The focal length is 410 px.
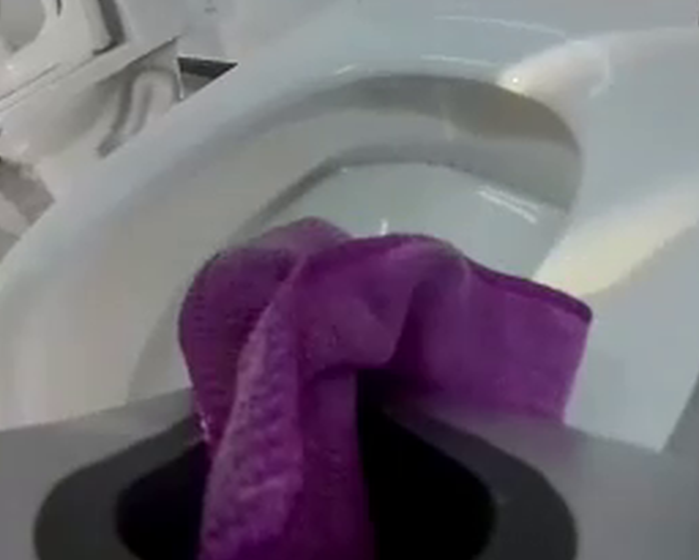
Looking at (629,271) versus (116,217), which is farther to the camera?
(116,217)

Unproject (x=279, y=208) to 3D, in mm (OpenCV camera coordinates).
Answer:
(-65, -65, 381)

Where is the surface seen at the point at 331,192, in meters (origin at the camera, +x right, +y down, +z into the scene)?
(-0.017, -0.087, 0.412)

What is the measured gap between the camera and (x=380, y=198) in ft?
1.397

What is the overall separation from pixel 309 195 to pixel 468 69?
0.644 feet

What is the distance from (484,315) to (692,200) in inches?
4.47

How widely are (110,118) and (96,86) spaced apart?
130 millimetres

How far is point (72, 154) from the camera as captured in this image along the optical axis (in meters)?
0.950

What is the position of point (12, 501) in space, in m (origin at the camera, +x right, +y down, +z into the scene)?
(-0.050, 0.037, 0.051)

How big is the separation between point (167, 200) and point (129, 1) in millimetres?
917

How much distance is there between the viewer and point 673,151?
0.527ft

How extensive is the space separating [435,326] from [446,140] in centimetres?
30.4

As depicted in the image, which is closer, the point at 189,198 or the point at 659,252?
the point at 659,252

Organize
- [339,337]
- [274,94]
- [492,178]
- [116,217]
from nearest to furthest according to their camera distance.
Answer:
[339,337]
[116,217]
[274,94]
[492,178]

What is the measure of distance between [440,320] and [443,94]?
268 mm

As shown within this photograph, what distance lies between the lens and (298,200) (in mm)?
397

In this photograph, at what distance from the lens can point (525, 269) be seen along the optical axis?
38.0 centimetres

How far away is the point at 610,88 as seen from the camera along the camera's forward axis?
0.670 feet

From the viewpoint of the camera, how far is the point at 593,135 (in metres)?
0.192

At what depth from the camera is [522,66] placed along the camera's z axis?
24.6 cm

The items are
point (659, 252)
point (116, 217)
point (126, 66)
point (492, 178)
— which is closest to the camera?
point (659, 252)

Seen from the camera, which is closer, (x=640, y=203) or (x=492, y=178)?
(x=640, y=203)

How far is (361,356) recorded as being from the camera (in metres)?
0.096
